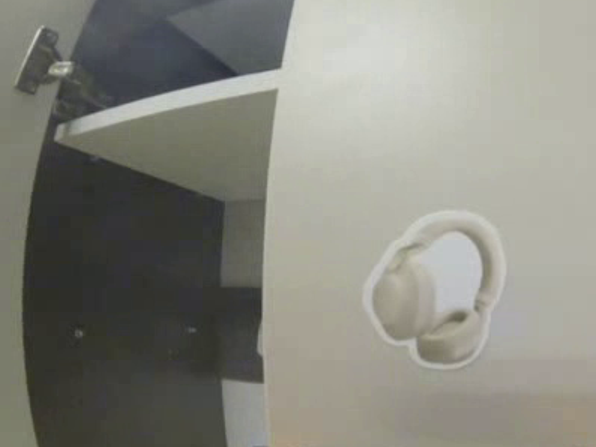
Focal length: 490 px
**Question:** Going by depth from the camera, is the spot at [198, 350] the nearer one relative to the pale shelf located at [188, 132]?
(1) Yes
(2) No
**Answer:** 2

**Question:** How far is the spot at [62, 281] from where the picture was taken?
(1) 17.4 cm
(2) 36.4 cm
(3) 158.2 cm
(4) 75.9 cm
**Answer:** 2

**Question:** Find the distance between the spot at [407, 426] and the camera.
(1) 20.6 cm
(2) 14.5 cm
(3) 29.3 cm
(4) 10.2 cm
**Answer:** 2

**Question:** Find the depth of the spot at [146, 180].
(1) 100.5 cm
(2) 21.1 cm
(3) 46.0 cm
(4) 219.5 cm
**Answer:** 3

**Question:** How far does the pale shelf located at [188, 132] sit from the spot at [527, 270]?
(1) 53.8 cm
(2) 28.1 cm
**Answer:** 2

